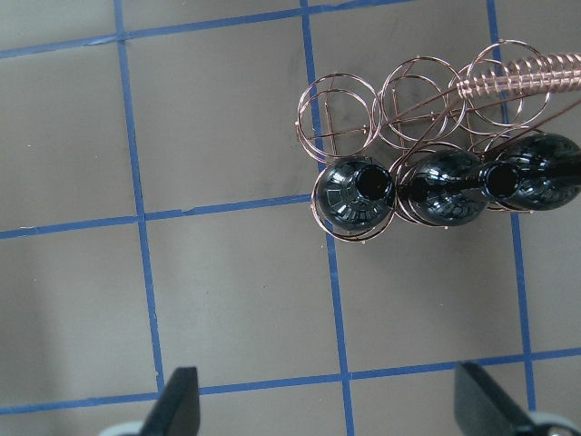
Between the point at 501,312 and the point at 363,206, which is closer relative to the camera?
the point at 363,206

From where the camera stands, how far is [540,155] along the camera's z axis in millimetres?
370

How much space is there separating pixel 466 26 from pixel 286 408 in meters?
0.549

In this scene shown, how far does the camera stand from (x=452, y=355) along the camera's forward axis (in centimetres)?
54.9

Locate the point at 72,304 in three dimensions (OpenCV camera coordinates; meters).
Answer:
(-0.300, 0.120, 0.561)

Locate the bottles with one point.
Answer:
(354, 196)

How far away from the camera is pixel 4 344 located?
56.5cm

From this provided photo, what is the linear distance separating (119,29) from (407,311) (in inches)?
20.76

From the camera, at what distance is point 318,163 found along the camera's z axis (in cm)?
54.7

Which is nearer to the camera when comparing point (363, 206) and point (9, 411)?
point (363, 206)

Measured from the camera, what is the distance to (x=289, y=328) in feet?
1.817

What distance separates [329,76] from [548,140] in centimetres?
26.6

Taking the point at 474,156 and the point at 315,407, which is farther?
the point at 315,407

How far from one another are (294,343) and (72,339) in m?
0.299

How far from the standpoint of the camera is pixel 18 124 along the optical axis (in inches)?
21.87

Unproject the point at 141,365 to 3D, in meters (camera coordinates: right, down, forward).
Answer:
(-0.207, 0.201, 0.561)

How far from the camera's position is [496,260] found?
0.543 metres

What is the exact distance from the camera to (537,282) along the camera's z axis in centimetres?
54.3
